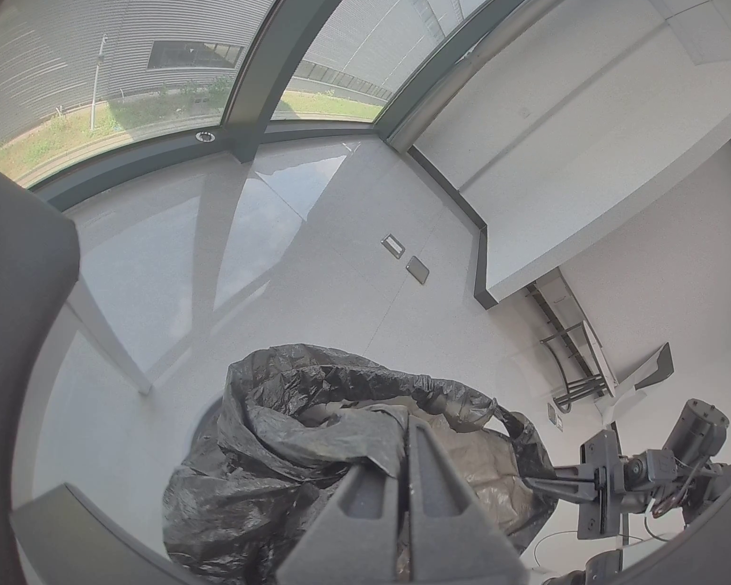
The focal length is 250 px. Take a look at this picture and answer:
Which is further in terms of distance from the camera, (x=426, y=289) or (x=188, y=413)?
(x=426, y=289)

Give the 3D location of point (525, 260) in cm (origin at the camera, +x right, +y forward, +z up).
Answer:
(90.3, 120.6, 18.3)

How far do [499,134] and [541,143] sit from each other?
0.387 metres

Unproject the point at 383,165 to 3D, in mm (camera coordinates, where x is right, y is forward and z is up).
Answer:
(110, 1625, 905)

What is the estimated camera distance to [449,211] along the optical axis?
1952mm

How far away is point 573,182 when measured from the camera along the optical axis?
1284mm

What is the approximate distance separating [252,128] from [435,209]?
1.390 m

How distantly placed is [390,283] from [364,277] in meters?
0.133

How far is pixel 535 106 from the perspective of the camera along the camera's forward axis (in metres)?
1.452

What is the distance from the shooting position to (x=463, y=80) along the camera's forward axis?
4.676 ft

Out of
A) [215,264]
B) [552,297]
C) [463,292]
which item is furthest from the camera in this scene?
[552,297]

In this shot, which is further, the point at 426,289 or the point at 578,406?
the point at 578,406

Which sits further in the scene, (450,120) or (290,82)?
(450,120)

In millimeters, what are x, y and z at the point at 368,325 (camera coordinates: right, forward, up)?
(8, 818, -110)

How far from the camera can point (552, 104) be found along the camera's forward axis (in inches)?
53.96

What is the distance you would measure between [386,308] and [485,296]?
802 mm

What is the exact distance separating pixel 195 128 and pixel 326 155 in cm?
69.2

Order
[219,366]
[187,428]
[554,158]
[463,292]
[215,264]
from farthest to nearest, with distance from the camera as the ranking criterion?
[554,158] > [463,292] > [215,264] > [219,366] > [187,428]

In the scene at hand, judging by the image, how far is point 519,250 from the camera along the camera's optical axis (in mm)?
1344

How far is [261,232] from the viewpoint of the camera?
75.0 cm

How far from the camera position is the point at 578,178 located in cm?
124.5

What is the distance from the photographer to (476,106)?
1687 mm

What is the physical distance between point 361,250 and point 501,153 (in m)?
1.843
